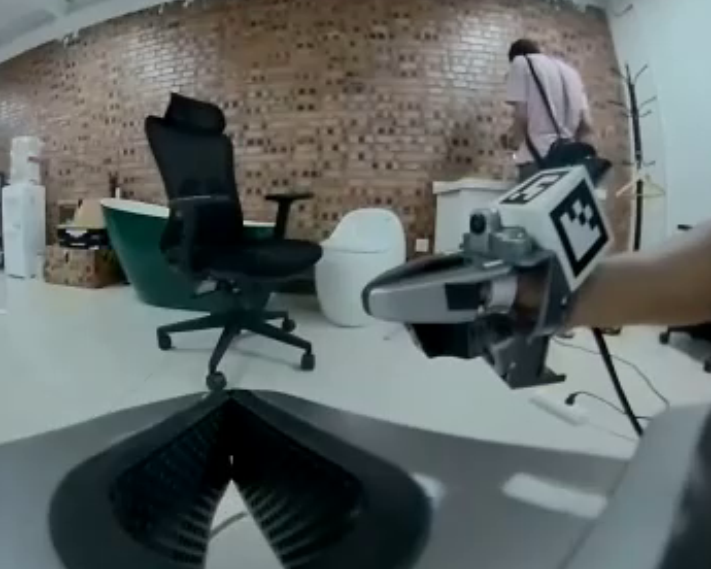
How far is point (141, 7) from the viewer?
1.601 metres

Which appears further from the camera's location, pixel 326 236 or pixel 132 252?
pixel 326 236

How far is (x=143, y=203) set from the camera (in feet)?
5.961

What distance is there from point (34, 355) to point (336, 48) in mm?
2611

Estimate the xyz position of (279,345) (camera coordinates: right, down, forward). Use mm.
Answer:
(-323, 274, 1357)

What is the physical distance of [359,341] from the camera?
1.521 metres

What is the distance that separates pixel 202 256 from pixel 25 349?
92.1 centimetres

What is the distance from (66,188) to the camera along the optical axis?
1866mm

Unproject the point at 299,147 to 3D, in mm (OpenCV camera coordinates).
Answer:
(-346, -960, 2053)

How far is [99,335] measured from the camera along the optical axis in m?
1.110

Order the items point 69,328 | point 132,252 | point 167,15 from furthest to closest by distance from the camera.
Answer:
point 167,15 → point 132,252 → point 69,328

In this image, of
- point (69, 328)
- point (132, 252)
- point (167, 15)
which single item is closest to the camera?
point (69, 328)

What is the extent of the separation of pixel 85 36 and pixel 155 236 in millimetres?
2375

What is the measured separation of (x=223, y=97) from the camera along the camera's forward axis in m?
1.904

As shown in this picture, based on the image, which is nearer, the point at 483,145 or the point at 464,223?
the point at 464,223

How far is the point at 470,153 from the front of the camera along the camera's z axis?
7.225 feet

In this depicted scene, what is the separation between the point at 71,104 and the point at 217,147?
207.8 centimetres

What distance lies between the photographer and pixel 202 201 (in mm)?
794

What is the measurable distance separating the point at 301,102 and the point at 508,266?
2205mm

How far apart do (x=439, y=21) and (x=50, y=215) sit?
373.8cm

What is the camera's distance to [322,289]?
5.471ft

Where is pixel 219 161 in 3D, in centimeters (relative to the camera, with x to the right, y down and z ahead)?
(-60.7, -57.8, 128.5)

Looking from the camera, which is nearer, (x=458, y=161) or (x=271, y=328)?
(x=271, y=328)
